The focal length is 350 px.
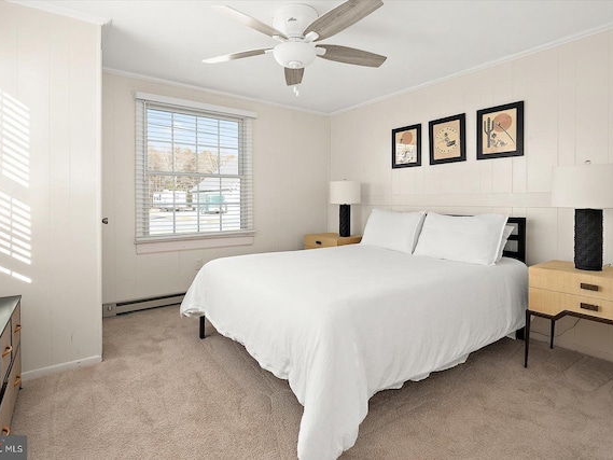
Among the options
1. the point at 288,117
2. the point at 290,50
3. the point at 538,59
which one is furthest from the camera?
the point at 288,117

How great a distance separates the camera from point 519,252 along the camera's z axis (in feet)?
10.4

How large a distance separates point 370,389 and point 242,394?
842mm

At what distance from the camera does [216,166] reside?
4.30 m

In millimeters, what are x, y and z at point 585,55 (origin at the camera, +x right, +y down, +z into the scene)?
(2201, -1378, 2828)

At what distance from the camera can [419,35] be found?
282cm

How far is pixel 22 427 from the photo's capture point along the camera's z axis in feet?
5.93

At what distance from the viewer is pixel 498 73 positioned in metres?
3.35

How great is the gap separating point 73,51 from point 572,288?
12.5 ft

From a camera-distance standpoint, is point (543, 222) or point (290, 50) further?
point (543, 222)

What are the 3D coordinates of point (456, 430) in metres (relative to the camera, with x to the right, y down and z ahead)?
(0.78, 1.05, 1.86)

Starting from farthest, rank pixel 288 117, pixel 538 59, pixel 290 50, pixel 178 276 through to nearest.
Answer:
pixel 288 117 → pixel 178 276 → pixel 538 59 → pixel 290 50

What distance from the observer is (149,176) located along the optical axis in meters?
3.84

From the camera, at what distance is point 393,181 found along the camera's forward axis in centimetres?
437

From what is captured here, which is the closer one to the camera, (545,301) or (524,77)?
(545,301)

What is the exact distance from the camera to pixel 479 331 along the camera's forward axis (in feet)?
7.86

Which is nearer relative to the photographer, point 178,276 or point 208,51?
point 208,51

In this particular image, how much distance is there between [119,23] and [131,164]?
4.78ft

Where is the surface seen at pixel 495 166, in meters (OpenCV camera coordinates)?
(1.81, -0.61, 3.42)

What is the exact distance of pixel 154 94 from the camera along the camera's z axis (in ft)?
12.5

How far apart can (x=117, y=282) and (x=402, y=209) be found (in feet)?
10.9

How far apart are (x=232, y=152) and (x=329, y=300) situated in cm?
313

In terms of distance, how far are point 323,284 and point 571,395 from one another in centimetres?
168
